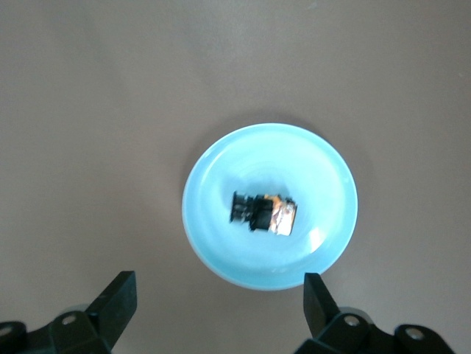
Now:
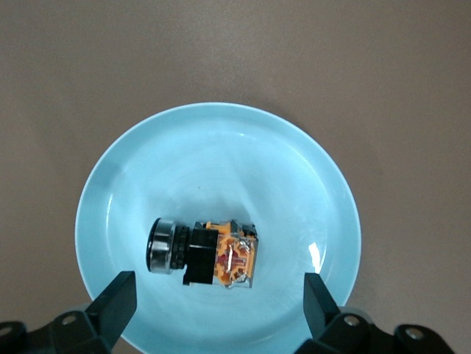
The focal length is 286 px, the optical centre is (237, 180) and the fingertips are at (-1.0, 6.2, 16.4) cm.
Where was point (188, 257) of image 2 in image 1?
[255, 214]
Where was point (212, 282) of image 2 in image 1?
[268, 229]
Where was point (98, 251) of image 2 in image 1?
[194, 210]
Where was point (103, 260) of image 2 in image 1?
[196, 216]
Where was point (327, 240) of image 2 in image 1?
[337, 209]
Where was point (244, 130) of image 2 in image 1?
[291, 139]
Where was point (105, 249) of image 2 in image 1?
[197, 208]
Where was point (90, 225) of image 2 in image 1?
[192, 193]
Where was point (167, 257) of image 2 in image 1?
[243, 214]
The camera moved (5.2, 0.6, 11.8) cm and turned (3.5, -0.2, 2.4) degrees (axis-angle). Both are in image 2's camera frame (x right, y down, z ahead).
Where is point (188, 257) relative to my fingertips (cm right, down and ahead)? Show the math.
Same point in image 1: (255, 214)
Lens distortion: small
Corrected for the turn = (255, 214) rotated by (-3.5, 0.2, -2.4) degrees = (258, 231)
Disparity in x = 258 − 188 = 70 px
Pixels from centre = 258 − 237 = 21 px
Depth = (focal length × move right − pixels from centre × move ahead) / disparity = (286 × 5.2 − 21 × 11.8) / 70 = (1487.2 − 247.8) / 70 = 1239.4 / 70 = 17.7 cm
Right of the camera = (x − centre x) × depth / focal length = (188 − 237) × 17.7 / 286 = -3.0 cm
Down from the camera = (y − centre y) × depth / focal length = (257 − 180) × 17.7 / 286 = 4.8 cm
From the fingertips = (right, down, depth) − fingertips = (-3.0, 4.8, 17.7) − (-1.0, 6.2, 16.4) = (-2.0, -1.4, 1.3) cm
Between the fingers? maybe
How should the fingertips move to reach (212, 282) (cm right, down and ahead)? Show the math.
Same point in image 1: (268, 229)
Lens distortion: small
Corrected for the turn = (268, 229) rotated by (-3.5, 0.2, -2.4) degrees = (272, 246)
Disparity in x = 272 − 212 = 60 px
Pixels from centre = 272 − 237 = 35 px
Depth = (focal length × move right − pixels from centre × move ahead) / disparity = (286 × 5.2 − 35 × 11.8) / 60 = (1487.2 − 413) / 60 = 1074.2 / 60 = 17.9 cm
Right of the camera = (x − centre x) × depth / focal length = (212 − 237) × 17.9 / 286 = -1.6 cm
Down from the camera = (y − centre y) × depth / focal length = (282 − 180) × 17.9 / 286 = 6.4 cm
From the fingertips = (right, down, depth) − fingertips = (-1.6, 6.4, 17.9) − (-1.0, 6.2, 16.4) = (-0.6, 0.2, 1.5) cm
Between the fingers? no
